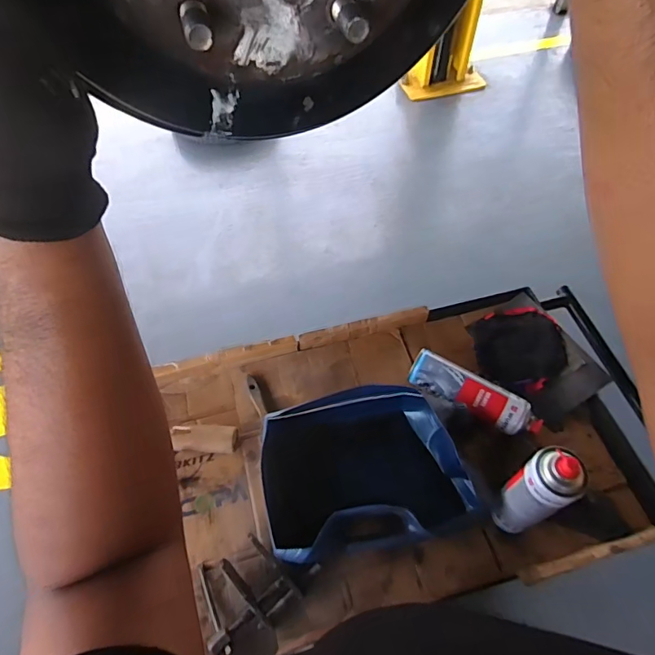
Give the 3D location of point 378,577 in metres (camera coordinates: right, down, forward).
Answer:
(0.076, 0.371, 0.705)

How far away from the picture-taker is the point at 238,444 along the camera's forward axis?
813 mm

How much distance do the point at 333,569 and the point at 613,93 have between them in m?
0.689

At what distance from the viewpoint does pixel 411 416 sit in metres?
0.814

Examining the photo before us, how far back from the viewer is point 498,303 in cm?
94.5

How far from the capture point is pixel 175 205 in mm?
2531

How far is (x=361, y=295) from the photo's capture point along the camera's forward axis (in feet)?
6.826

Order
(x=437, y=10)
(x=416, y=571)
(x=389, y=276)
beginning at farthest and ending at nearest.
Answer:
1. (x=389, y=276)
2. (x=416, y=571)
3. (x=437, y=10)

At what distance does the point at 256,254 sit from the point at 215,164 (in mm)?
661

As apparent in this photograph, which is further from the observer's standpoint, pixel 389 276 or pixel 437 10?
pixel 389 276

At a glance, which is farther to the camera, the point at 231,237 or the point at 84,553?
the point at 231,237

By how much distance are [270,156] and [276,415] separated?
2.191 meters

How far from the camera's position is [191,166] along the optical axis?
2.570m

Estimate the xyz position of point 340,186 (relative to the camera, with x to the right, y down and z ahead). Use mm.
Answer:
(70, -732, 2458)

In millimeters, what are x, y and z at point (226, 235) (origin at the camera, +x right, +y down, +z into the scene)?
(-501, -457, 2345)

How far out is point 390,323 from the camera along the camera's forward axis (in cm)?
89.7

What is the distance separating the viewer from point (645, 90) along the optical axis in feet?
0.663

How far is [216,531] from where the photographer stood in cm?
74.7

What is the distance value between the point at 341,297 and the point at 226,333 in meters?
0.525

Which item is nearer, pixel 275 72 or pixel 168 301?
pixel 275 72

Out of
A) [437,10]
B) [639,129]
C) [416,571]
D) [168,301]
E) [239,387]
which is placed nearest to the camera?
[639,129]

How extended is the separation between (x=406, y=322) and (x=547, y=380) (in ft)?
0.899

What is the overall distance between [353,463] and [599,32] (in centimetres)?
76.0
